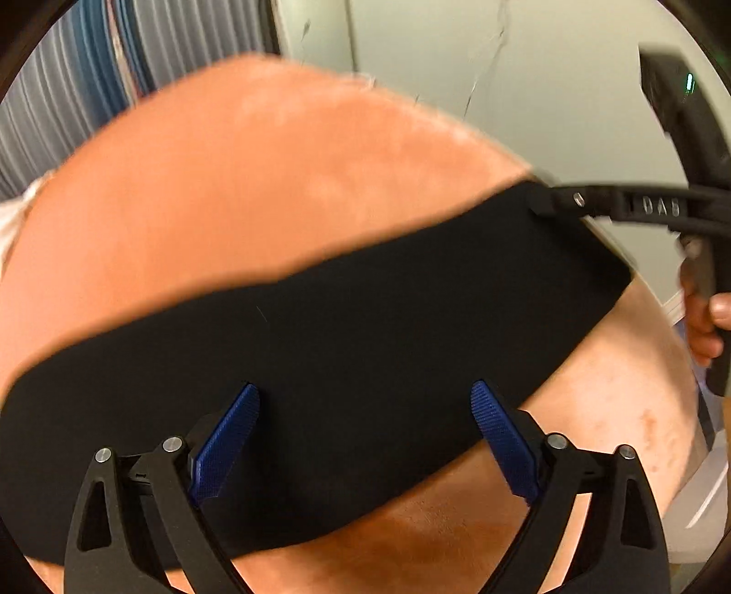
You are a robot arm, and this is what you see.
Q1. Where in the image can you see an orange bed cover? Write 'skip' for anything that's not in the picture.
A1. <274, 173>

